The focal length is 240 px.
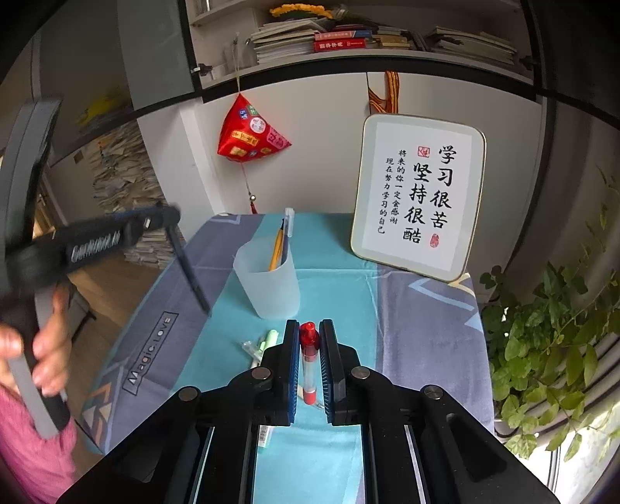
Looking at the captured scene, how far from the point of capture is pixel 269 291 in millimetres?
286

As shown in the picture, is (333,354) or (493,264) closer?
(333,354)

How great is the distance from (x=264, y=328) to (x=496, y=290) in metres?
0.571

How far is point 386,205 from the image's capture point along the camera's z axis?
1.138 feet

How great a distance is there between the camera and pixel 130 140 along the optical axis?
0.737 m

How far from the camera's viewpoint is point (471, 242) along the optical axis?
288mm

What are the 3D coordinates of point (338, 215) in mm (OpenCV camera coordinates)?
(67, -107, 508)

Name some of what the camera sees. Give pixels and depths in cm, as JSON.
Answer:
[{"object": "red pen", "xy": [310, 358], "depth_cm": 12.3}]

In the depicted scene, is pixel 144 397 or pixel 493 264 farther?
pixel 493 264

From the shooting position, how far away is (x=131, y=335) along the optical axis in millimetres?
328

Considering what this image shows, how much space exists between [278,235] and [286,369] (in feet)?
0.758

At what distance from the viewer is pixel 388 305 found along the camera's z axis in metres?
0.316

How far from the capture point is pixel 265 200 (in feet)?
2.546

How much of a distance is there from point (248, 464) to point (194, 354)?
0.302 m

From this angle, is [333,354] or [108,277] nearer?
[333,354]

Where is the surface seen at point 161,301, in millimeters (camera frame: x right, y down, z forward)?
(-275, 68, 384)

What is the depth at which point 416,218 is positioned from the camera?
327 mm

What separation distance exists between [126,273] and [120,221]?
70.17 inches
